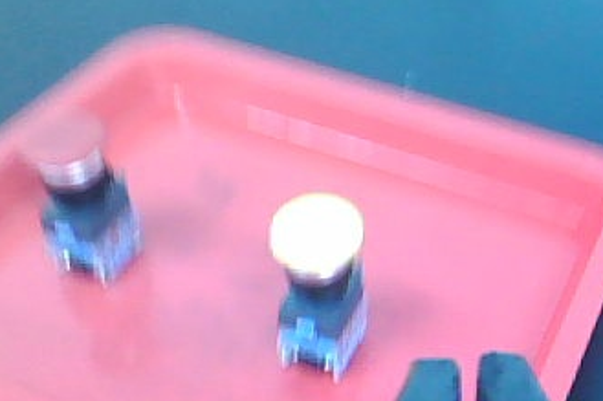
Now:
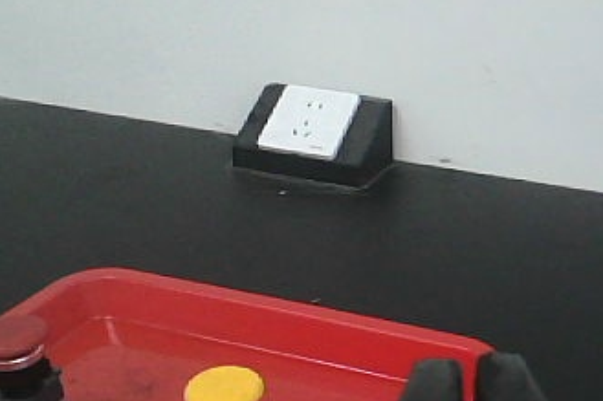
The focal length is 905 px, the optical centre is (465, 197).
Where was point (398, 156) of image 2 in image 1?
out of view
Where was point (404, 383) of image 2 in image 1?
[517, 201]
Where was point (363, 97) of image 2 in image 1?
out of view
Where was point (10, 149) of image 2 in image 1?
out of view
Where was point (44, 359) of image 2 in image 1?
[105, 171]
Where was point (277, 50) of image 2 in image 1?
out of view
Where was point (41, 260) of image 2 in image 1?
[95, 19]
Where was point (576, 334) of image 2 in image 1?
out of view
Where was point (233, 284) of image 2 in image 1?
[315, 61]
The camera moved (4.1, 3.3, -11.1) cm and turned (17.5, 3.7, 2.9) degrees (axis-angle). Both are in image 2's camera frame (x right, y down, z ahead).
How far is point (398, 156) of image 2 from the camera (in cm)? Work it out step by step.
In image 1: out of view, so can't triangulate
Depth by eye ≈ 98.0 cm
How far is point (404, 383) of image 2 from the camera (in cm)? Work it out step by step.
In image 1: (517, 201)
Lens distortion: small
With the camera's turn undone = (517, 201) rotated by (-17.5, -3.7, -2.9) degrees = (467, 485)
Disparity in y = 485 - 383 = 102 px
Pixels from centre = 485 - 197 = 288 px
Depth = (focal length * move down - pixels from centre * move ahead) / disparity = (905 * 3.3 - 288 * (-11.1)) / 102 = (2986.5 - (-3196.8)) / 102 = 6183.3 / 102 = 60.6 cm
